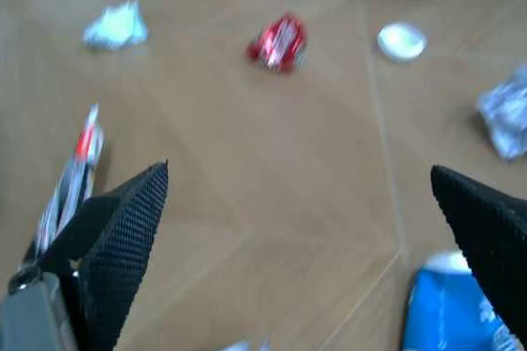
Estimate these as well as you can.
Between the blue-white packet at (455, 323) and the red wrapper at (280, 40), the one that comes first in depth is the blue-white packet.
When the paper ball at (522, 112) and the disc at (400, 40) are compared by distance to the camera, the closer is the paper ball.
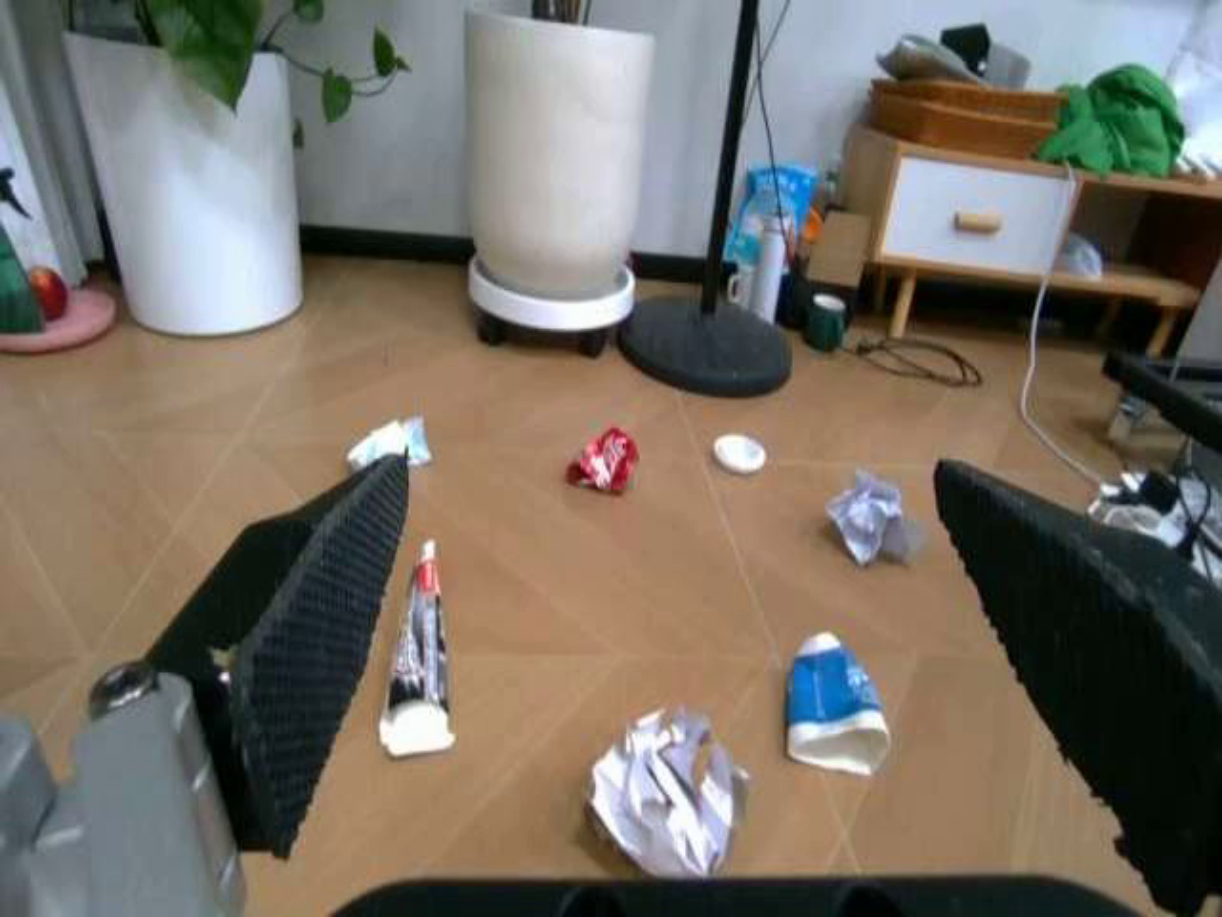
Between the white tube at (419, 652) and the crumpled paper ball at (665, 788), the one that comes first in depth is the crumpled paper ball.
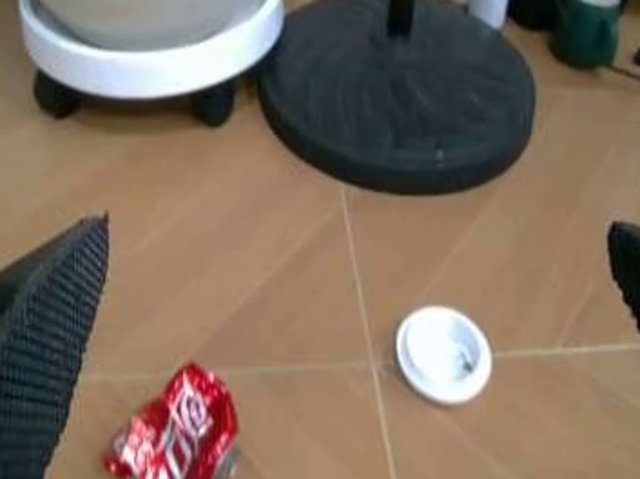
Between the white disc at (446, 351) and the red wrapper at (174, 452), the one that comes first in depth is the red wrapper.
